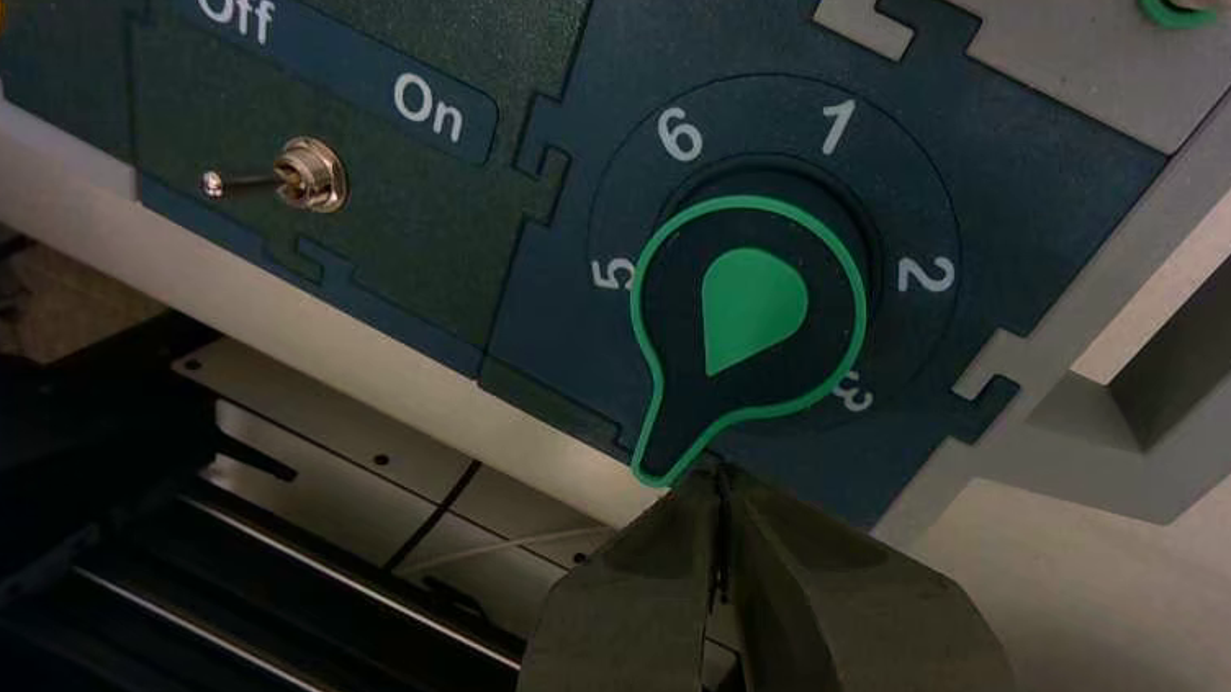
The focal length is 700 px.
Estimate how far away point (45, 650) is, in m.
0.279
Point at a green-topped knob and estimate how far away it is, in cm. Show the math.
Location: (748, 328)
Edges: (634, 327), (867, 325)
Size in the image = √((867 - 634)² + (327 - 325)²) = 233 px
True size ≈ 4.1 cm
Distance from the camera = focal length · true size / size in the image = 700 · 4.1 / 233 = 12.3 cm
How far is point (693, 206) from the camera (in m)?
0.115
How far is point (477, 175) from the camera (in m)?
0.145
